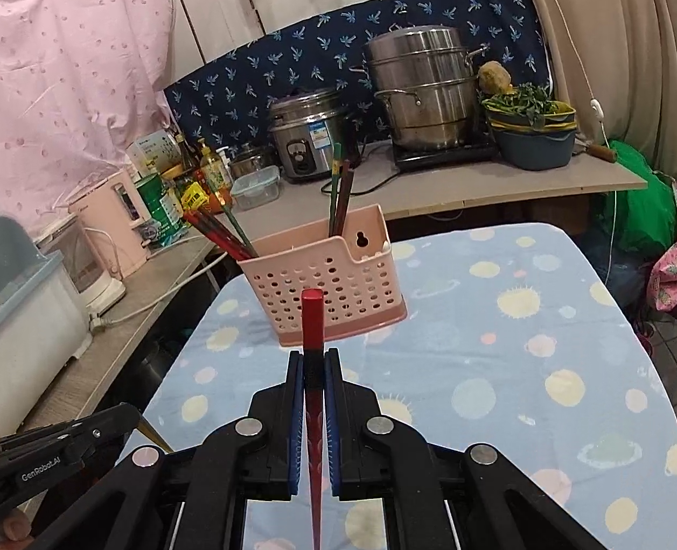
which is deeper the red chopstick at pixel <313, 392> or point <559, 139>
Answer: point <559, 139>
What's the range from the camera to point <269, 467>?
Answer: about 6.8 centimetres
Give me the depth of the planet-print cloth at pixel <556, 348>.
Answer: about 31.5 centimetres
Tell me how far into the scene the rice cooker at pixel <308, 133> sits, measured from the camera.
Answer: about 87.2 centimetres
Which is more close to camera, point <117, 237> or point <292, 445>?
Answer: point <292, 445>
Seen from the camera, which is farther off, the counter at pixel <502, 182> or point <250, 517>?
Answer: the counter at pixel <502, 182>
